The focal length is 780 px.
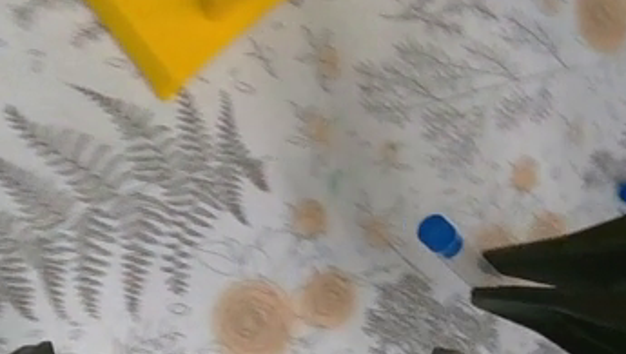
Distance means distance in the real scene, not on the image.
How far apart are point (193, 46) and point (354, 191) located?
10.7 cm

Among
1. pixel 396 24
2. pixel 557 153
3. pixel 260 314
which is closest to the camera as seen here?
pixel 260 314

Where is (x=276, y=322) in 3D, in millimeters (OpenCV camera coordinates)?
(-17, 67, 356)

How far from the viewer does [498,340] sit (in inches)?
16.55

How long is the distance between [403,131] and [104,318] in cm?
17.8

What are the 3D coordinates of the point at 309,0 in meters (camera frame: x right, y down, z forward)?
(-0.003, -0.083, 0.386)

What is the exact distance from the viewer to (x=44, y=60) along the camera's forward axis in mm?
318

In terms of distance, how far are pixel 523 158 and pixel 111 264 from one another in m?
0.24

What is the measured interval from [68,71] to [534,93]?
260 mm

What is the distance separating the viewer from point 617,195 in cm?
47.8

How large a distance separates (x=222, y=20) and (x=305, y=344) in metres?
0.15

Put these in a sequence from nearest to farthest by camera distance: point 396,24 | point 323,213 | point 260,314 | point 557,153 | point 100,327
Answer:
point 100,327
point 260,314
point 323,213
point 396,24
point 557,153

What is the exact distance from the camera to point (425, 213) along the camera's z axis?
407 mm

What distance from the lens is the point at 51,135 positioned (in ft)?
1.04

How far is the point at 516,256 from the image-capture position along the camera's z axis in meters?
0.32

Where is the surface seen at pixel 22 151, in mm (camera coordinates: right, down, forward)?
(-117, -10, 309)

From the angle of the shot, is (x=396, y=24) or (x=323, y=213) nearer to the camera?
(x=323, y=213)

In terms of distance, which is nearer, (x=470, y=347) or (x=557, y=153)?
(x=470, y=347)

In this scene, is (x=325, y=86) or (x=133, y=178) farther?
(x=325, y=86)

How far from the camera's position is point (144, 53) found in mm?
331

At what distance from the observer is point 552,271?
0.31m

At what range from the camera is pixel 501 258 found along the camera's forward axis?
320 mm

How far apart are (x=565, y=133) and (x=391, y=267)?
0.14 m
